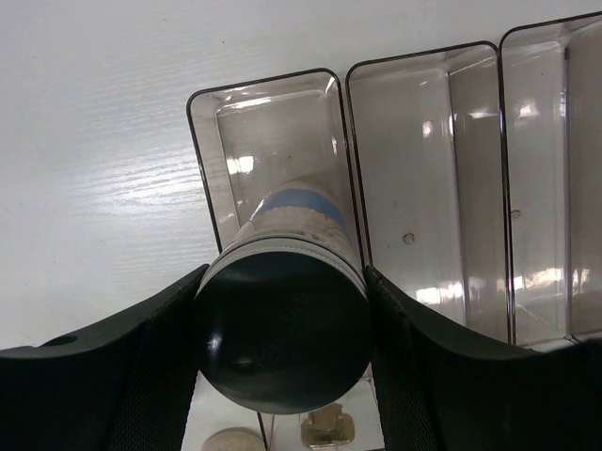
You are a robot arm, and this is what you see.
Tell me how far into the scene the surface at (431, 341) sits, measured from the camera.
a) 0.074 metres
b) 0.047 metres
a

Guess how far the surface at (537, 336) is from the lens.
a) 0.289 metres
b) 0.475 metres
a

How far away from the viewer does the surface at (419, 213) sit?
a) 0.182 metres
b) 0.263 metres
b

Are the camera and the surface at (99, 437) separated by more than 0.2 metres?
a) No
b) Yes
a

